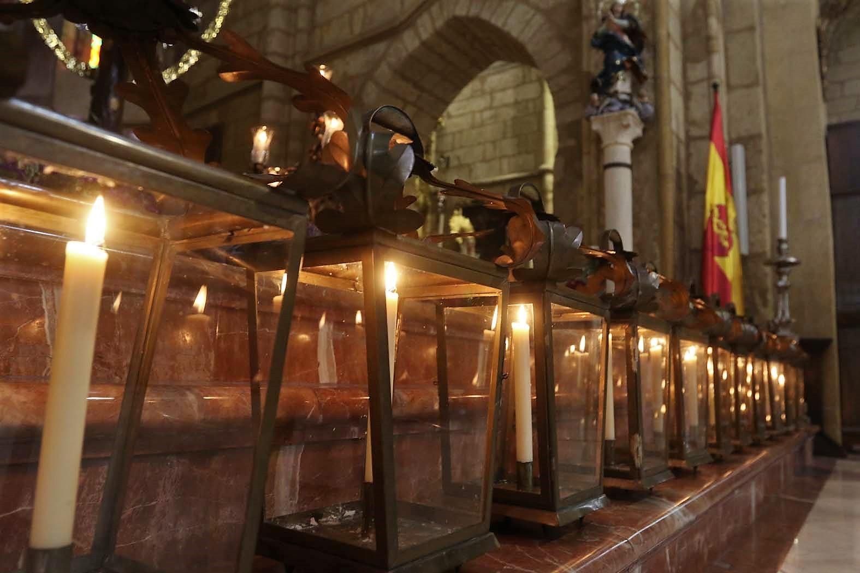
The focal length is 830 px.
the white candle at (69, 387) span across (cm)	3.3
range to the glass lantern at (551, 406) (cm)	121.4
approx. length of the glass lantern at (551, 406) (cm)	36.1
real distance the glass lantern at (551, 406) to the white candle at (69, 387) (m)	0.710
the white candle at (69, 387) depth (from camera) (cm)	70.3
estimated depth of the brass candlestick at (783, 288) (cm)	445.2
